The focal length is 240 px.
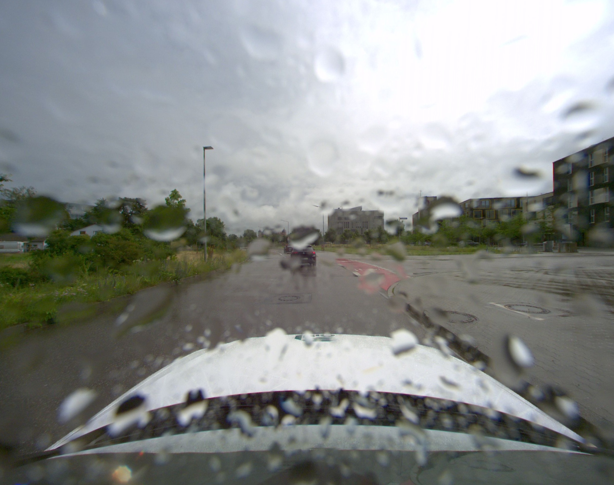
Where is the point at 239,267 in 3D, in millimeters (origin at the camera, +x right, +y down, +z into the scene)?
(-6218, 2231, 22564)

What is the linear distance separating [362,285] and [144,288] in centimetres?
758

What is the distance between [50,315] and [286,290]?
18.3 ft

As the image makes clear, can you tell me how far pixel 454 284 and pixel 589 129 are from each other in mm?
7307

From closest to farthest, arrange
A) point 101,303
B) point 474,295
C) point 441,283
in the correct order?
point 474,295 < point 101,303 < point 441,283

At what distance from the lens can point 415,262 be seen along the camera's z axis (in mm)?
17825

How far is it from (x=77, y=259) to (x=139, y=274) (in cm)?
220

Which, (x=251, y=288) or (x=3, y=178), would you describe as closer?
(x=251, y=288)

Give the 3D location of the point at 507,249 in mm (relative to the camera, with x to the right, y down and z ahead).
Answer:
(22921, 836, 27457)

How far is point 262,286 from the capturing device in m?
9.22

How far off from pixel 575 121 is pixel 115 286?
378 inches

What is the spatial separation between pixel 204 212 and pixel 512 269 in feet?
62.6

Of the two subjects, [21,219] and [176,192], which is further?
[176,192]

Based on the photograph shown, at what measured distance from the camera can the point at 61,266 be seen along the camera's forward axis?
8789 mm

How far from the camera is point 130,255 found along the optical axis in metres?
11.6

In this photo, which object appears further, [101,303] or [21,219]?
[21,219]

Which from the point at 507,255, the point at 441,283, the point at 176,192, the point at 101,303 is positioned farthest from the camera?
the point at 507,255

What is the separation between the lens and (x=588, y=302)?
5.08m

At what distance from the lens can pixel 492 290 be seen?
21.8 ft

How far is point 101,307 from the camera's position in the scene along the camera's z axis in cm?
668

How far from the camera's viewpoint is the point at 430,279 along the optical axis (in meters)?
9.26

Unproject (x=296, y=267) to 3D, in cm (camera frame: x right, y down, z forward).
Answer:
(-68, 163, 1645)

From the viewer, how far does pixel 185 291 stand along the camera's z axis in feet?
35.1
